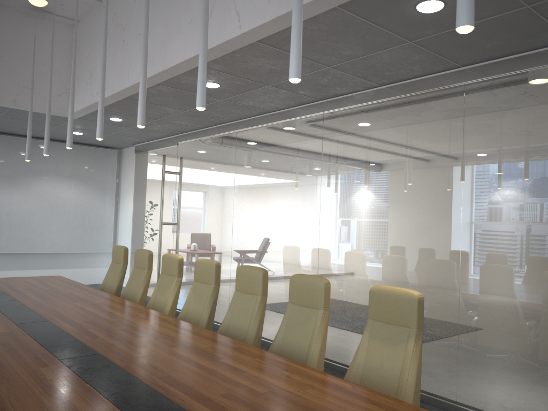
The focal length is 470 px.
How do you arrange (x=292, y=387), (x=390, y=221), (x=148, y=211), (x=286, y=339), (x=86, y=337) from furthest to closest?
(x=148, y=211)
(x=390, y=221)
(x=286, y=339)
(x=86, y=337)
(x=292, y=387)

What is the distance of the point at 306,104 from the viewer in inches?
260

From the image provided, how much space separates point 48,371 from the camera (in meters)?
2.82

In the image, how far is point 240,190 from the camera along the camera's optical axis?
7754mm

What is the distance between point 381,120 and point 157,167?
5831 mm

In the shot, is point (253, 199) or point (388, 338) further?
point (253, 199)

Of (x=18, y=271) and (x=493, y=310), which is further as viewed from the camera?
(x=18, y=271)

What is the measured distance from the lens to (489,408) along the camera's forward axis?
177 inches

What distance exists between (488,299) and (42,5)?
437 centimetres

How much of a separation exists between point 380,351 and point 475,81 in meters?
2.99

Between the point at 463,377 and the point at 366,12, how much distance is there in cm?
357

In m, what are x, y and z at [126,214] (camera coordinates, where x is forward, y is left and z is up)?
(11.27, 3.52, -0.21)

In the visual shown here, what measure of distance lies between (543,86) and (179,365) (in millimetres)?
3910

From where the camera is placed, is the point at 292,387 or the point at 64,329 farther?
the point at 64,329

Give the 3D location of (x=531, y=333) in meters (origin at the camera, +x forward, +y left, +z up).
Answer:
(4.26, -2.31, -1.15)

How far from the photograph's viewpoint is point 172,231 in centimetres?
943

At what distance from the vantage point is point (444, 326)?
193 inches

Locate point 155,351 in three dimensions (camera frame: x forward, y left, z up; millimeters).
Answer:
(3344, 832, -1028)

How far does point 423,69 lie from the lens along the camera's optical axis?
497 cm

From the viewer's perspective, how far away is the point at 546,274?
13.7 feet

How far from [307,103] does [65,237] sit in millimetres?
6987

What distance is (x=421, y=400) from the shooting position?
504 centimetres

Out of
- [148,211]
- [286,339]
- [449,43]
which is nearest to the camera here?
[286,339]
